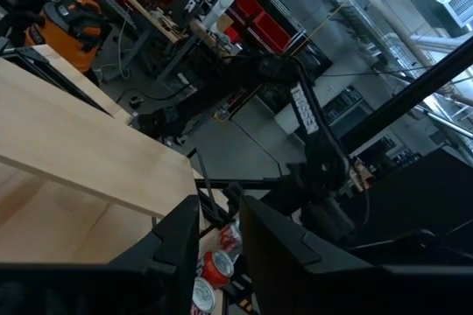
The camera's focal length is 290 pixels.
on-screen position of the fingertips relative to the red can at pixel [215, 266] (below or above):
above
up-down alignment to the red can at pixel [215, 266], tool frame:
down by 29.3 centimeters
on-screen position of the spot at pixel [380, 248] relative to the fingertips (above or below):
below
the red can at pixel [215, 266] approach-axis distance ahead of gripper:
31.2 centimeters
